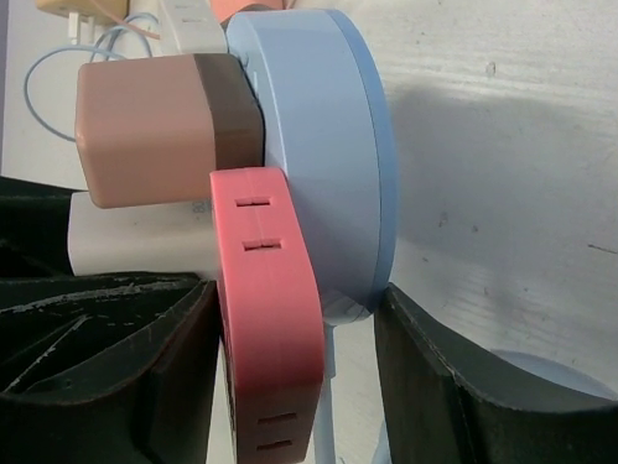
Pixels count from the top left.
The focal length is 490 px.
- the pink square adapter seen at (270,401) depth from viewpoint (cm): 9.9
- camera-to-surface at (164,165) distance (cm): 12.2
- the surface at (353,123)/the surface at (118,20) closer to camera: surface at (353,123)
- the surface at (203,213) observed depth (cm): 15.8
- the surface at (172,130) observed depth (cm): 11.9
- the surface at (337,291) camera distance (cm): 12.8
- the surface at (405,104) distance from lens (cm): 22.6
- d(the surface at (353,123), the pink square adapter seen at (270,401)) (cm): 6.7
